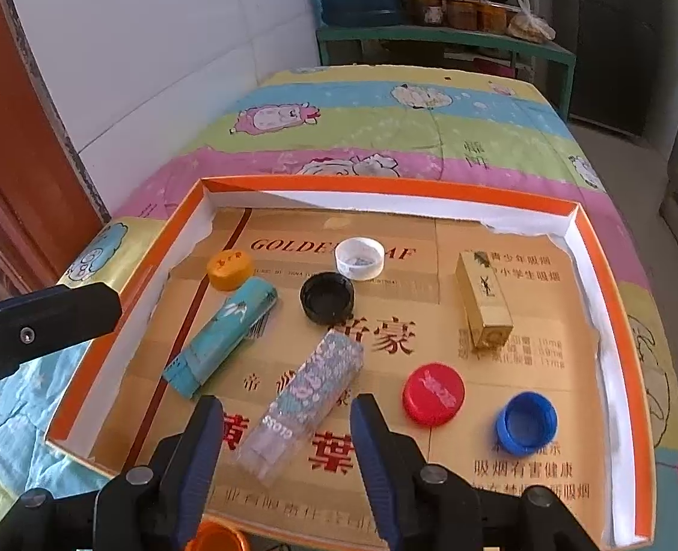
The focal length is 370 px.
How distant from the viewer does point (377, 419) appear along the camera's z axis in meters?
0.103

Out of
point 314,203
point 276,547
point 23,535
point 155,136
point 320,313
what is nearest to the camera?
point 23,535

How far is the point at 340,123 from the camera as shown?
409mm

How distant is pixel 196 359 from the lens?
18.2cm

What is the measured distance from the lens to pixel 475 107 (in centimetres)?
44.2

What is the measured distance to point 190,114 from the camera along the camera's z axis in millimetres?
442

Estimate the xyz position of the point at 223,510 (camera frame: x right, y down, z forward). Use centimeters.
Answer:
(-5.1, 10.8, 13.9)

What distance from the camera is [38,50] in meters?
0.195

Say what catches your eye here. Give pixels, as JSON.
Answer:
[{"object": "orange-rimmed tray", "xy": [645, 430]}]

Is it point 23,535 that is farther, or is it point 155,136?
point 155,136

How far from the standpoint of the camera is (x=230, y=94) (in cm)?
53.7

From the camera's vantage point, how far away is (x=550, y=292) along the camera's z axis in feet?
0.696

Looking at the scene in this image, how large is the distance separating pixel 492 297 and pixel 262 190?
184 millimetres

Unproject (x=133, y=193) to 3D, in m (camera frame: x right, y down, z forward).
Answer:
(-0.221, -0.095, 0.351)

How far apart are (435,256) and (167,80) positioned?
1.276ft

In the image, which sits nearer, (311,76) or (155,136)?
(155,136)

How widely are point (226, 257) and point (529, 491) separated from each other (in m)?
0.211

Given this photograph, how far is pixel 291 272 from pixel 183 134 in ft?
1.057
